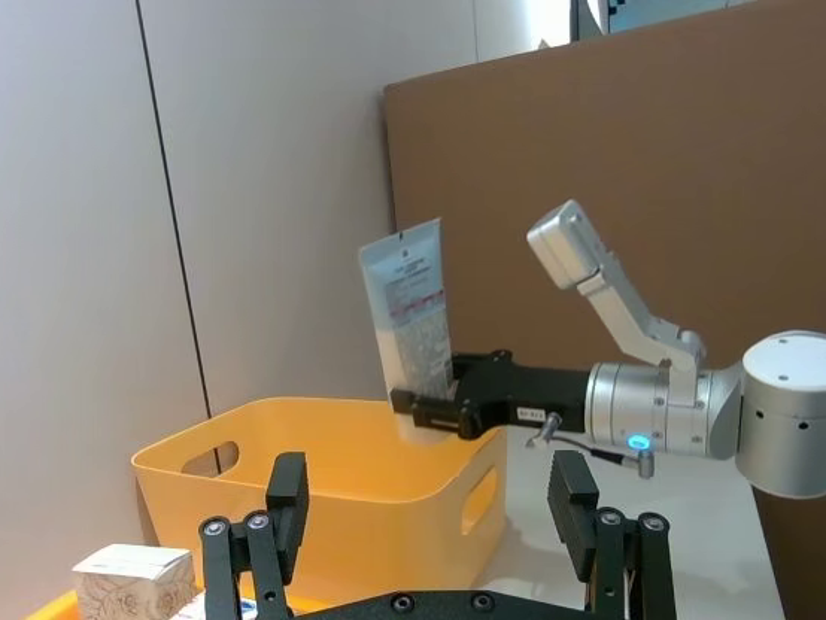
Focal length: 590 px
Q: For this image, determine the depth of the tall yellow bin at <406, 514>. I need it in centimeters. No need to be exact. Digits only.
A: 38
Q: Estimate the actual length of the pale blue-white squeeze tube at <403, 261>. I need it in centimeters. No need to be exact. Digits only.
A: 12
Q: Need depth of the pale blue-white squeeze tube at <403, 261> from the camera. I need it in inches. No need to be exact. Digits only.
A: 17
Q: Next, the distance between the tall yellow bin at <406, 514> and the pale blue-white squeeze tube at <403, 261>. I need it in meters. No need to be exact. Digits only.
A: 0.18
